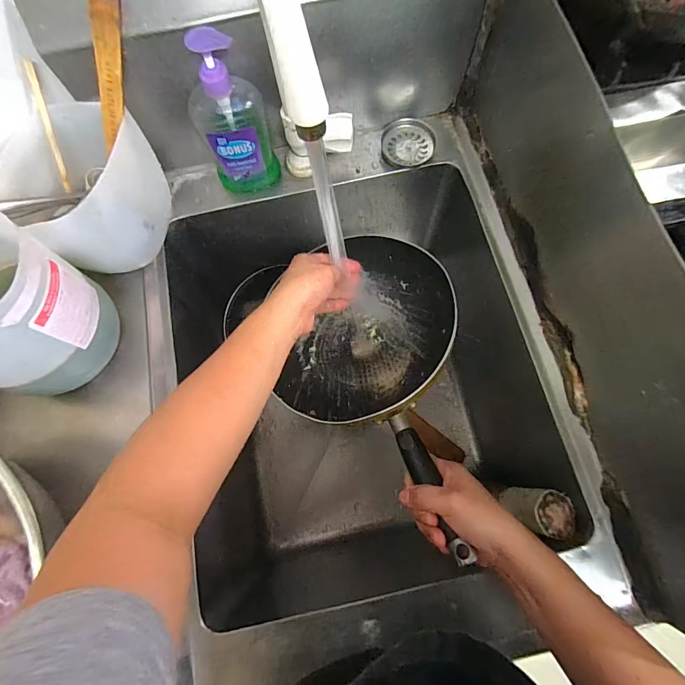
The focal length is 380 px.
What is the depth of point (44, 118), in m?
0.435
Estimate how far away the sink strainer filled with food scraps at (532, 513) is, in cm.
46.1
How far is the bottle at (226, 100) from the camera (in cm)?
45.9
